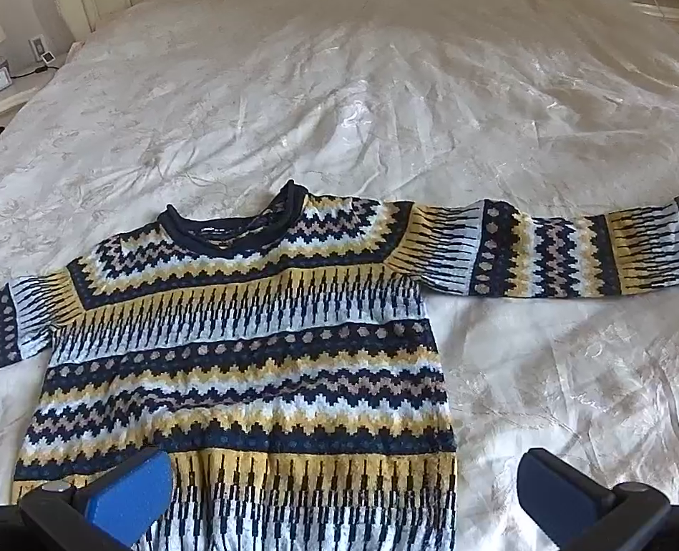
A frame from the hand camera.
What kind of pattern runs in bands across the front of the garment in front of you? Zigzags, dots and spiky vertical lines
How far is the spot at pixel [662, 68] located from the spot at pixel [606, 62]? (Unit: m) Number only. 0.13
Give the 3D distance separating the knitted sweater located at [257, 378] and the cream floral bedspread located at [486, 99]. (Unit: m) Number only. 0.62
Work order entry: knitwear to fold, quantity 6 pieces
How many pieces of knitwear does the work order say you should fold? The work order says to fold 6 pieces of knitwear.
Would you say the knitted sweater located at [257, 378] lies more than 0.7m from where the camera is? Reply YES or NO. NO
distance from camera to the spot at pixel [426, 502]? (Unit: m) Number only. 0.36
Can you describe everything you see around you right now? A multicoloured knitted sweater is spread out with its sleeves extended on a wrinkled, shiny cream bed cover. Two dark gripper jaws with blue pads reach in from the bottom corners. At the upper left, a light-coloured surface stands beside the bed, with a wall outlet and a cord near it.
